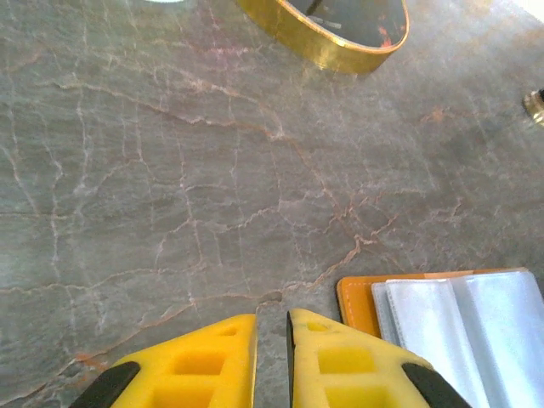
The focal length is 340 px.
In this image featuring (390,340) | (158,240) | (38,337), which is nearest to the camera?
(38,337)

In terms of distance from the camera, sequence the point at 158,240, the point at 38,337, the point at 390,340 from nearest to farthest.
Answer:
1. the point at 38,337
2. the point at 158,240
3. the point at 390,340

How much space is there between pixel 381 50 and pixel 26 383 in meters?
0.235

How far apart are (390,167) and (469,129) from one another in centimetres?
12.4

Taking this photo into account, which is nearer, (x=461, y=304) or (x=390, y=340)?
(x=390, y=340)

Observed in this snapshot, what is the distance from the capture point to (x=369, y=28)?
0.215 meters

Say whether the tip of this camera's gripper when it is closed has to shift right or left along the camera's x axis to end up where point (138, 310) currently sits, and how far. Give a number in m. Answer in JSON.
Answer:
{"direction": "left", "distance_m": 0.043}

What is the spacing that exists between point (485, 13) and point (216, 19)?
42.1 cm

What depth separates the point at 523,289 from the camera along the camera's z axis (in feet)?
0.662

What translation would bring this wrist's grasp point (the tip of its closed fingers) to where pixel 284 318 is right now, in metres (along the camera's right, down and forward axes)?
(0.005, 0.010, 0.039)

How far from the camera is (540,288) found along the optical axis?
235 millimetres

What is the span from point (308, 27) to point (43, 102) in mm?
138

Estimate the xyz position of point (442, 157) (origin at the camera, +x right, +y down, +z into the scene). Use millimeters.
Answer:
(125, -34, 237)

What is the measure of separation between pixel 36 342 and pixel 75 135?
70 mm

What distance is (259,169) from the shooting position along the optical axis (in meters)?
0.155

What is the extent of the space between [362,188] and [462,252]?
82 mm

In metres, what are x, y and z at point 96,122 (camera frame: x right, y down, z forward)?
(-0.065, -0.031, 0.126)

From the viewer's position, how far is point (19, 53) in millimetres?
122

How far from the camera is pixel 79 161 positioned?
11.8cm

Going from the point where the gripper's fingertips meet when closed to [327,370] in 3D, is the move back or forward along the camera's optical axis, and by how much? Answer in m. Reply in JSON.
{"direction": "back", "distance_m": 0.022}

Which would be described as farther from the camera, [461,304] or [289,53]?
[289,53]

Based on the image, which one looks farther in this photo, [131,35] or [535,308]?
[535,308]

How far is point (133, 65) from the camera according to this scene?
0.144 meters

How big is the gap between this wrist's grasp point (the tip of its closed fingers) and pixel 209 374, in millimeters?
31

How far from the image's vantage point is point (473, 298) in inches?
6.98

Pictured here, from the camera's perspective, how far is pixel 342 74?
0.217m

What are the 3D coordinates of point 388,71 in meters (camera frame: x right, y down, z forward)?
(0.090, -0.099, 0.248)
